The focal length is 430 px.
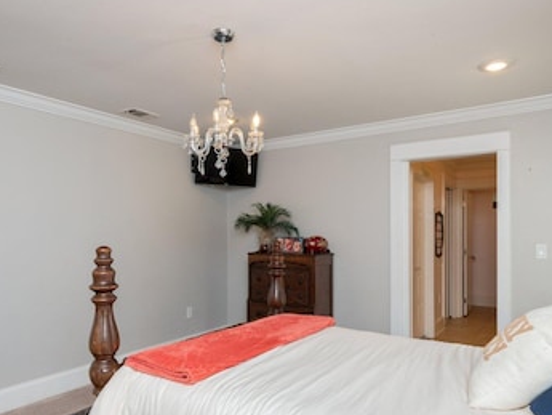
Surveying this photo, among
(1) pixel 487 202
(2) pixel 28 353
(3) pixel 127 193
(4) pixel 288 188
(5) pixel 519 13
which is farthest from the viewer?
(1) pixel 487 202

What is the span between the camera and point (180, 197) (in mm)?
4724

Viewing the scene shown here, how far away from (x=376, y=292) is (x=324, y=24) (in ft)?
9.48

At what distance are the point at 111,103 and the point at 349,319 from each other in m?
3.15

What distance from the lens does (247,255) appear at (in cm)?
514

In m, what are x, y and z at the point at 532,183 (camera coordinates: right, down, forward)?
(2.15, -0.20, 3.78)

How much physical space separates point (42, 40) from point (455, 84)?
278 centimetres

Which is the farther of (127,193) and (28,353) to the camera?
(127,193)

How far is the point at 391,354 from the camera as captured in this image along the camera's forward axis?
2110mm

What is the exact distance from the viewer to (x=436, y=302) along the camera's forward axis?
5785 mm

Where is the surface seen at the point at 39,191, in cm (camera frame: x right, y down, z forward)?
(-192, -13, 339)

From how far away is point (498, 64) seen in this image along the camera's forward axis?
2.94m

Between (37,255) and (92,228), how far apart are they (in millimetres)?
529

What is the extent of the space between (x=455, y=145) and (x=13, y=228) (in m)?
3.81

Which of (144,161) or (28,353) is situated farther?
(144,161)

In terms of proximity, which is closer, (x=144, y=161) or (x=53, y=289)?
(x=53, y=289)

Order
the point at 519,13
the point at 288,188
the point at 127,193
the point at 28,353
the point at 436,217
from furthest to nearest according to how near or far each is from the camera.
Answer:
the point at 436,217, the point at 288,188, the point at 127,193, the point at 28,353, the point at 519,13

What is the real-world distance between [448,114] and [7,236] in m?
3.86

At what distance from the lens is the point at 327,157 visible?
4.74 m

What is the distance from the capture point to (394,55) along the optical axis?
273 cm

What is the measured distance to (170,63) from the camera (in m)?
2.75

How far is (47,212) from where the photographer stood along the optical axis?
11.3 ft

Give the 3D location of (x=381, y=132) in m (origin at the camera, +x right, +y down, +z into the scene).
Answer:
(1.04, -0.74, 4.40)
